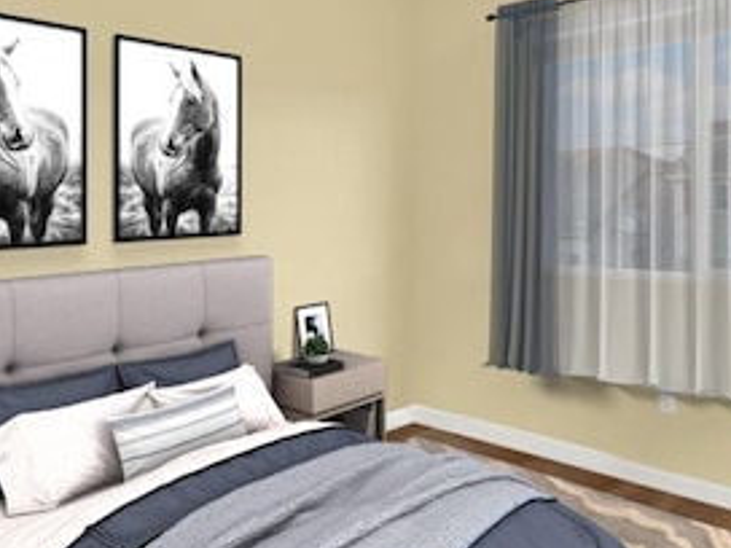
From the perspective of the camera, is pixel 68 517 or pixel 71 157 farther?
pixel 71 157

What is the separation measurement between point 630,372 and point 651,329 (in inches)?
10.6

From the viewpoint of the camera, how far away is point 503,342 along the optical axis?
3.91 meters

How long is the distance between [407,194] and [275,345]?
1.33m

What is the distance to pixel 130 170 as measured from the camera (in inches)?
120

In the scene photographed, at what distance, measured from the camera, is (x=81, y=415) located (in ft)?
8.05

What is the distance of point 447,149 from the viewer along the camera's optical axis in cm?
426

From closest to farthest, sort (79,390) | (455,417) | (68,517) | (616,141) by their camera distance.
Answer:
(68,517) < (79,390) < (616,141) < (455,417)

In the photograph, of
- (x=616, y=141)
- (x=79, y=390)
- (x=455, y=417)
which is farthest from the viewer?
(x=455, y=417)

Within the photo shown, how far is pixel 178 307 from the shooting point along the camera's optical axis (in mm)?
3152

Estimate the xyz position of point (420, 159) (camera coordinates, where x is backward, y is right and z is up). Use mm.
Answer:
(-4414, 356, 745)

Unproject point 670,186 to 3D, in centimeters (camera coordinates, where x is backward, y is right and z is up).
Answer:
(-328, 145, 43)

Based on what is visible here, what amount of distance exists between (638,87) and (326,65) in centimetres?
165

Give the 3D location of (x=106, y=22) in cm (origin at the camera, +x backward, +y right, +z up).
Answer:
(-292, -110, 108)

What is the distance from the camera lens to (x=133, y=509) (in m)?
2.10

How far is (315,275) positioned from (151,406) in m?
1.46

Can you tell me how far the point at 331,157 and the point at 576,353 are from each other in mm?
1690

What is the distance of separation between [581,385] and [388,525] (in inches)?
86.1

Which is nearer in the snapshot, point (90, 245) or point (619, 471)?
point (90, 245)

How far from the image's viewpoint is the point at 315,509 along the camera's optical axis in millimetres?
2031

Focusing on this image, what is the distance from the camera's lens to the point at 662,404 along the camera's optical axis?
135 inches

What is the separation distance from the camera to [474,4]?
159 inches
